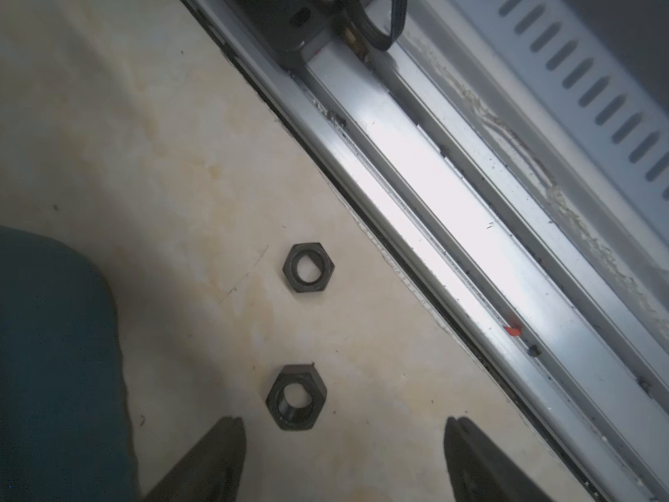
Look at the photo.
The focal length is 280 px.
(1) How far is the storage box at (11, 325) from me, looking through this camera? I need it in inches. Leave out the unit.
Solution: 3.3
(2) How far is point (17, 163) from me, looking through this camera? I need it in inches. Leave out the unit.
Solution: 5.6
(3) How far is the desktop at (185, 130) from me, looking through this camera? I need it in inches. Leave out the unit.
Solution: 5.7
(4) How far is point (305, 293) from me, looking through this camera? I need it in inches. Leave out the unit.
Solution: 5.3
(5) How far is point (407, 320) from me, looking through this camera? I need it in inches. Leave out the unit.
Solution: 5.3
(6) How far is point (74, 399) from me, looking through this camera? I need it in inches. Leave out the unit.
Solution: 3.9
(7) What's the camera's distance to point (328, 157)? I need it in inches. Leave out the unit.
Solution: 5.6
